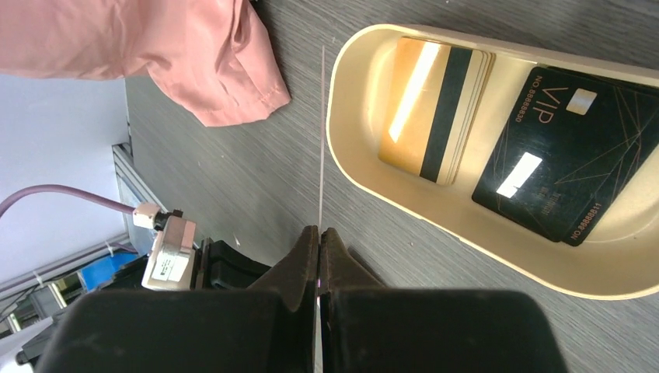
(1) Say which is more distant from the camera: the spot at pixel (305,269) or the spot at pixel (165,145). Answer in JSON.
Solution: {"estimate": "spot at pixel (165,145)"}
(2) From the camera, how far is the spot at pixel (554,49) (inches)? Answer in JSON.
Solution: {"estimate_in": 6.6}
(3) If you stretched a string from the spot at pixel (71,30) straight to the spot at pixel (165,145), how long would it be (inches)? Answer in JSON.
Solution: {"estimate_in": 9.7}
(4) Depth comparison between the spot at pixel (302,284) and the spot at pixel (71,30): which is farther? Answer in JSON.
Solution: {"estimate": "spot at pixel (71,30)"}
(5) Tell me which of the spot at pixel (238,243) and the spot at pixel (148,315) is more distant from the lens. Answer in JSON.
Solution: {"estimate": "spot at pixel (238,243)"}
